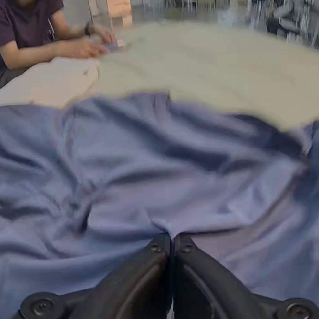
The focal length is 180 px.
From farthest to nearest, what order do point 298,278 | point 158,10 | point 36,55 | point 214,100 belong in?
point 158,10
point 36,55
point 214,100
point 298,278

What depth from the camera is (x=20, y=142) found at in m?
0.203

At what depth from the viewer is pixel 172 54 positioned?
39.8 centimetres

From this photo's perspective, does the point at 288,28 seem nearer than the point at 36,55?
No

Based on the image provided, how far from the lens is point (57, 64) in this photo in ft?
1.188

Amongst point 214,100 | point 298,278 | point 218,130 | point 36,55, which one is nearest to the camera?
point 298,278

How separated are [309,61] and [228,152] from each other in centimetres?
60.5

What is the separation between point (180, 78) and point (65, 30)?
25.65 inches

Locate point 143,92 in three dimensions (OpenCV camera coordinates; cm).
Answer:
(-2.6, -10.6, 27.7)

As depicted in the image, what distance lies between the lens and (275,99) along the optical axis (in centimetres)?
26.3

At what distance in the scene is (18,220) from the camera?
151 mm

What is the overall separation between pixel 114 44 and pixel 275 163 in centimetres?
56.1

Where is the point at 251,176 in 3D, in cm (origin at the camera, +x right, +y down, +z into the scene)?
(9.5, 1.8, 17.4)

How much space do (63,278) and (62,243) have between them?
0.107 ft

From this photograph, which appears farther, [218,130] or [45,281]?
[218,130]

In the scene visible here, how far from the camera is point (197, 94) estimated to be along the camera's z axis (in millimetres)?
271

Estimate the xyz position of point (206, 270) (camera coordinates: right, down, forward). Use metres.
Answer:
(0.019, 0.048, 0.068)

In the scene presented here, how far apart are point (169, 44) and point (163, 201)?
18.25 inches

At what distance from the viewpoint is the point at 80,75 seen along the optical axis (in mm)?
322

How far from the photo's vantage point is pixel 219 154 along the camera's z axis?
18.5 centimetres

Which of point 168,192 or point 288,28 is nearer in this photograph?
point 168,192

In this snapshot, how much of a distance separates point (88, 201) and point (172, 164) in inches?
3.58

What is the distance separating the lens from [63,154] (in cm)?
19.8
